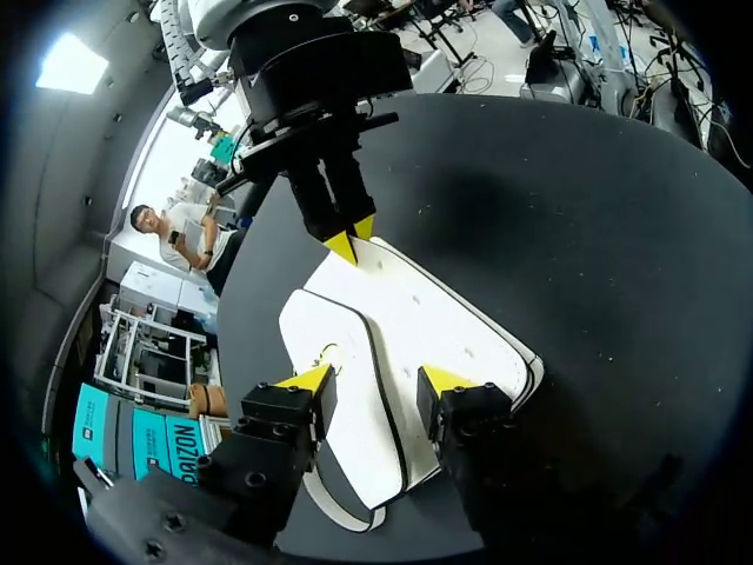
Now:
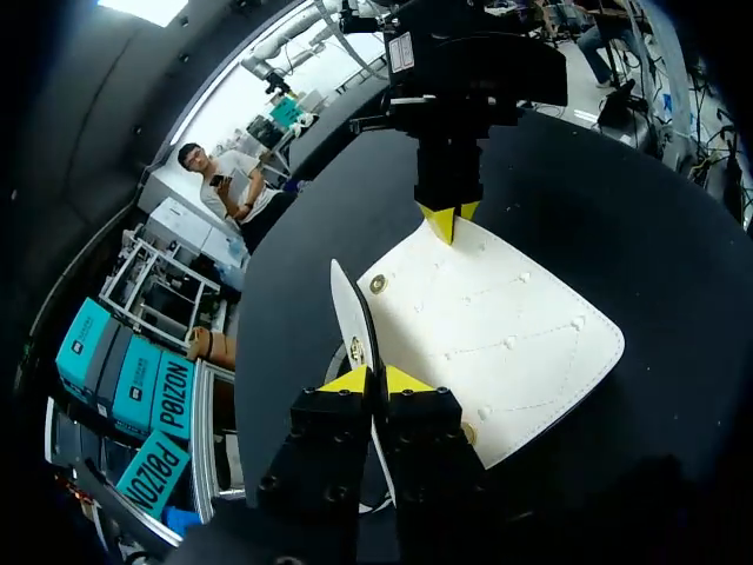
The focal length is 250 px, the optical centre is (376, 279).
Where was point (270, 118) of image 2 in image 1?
[211, 159]
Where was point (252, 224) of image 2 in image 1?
[215, 271]
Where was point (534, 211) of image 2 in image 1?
[445, 207]
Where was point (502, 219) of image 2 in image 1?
[412, 225]
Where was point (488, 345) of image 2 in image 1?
[401, 376]
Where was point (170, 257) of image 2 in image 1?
[150, 320]
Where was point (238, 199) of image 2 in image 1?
[197, 249]
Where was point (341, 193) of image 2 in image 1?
[277, 229]
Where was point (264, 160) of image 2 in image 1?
[215, 202]
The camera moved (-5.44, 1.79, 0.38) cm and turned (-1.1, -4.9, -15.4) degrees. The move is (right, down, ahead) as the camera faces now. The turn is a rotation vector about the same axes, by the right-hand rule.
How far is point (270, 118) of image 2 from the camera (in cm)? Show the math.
In image 1: (211, 159)
Lens distortion: too large to triangulate
Depth: about 366.4 cm
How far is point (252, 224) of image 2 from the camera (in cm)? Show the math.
In image 1: (215, 271)
Lens distortion: too large to triangulate
Depth: about 145.6 cm
